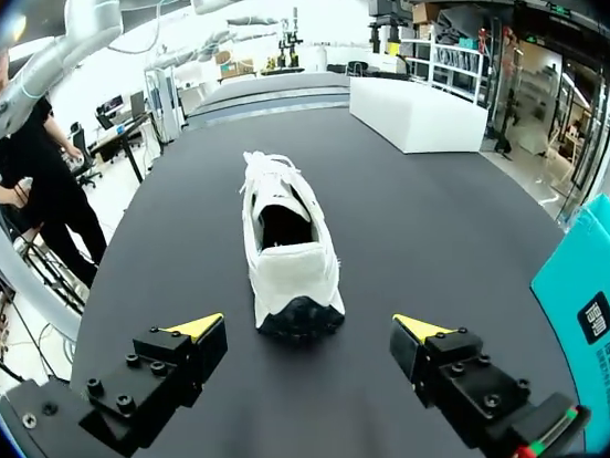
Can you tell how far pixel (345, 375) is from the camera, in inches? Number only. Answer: 7.3
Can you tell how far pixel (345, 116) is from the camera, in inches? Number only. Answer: 29.4
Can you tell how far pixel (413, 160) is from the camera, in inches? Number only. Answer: 19.2
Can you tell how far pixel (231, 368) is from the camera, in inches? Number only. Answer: 7.7
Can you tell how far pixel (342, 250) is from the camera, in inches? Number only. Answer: 12.0
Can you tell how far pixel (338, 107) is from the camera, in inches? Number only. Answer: 33.5
